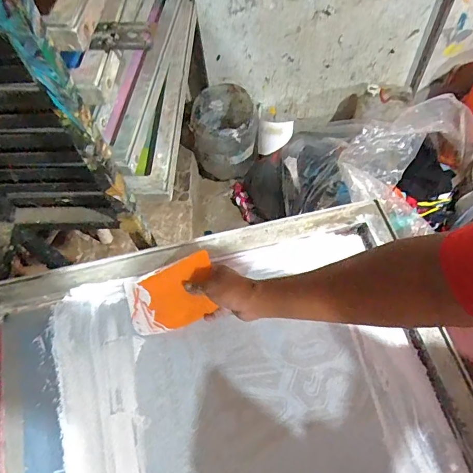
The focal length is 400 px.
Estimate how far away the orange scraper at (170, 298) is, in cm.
60.6
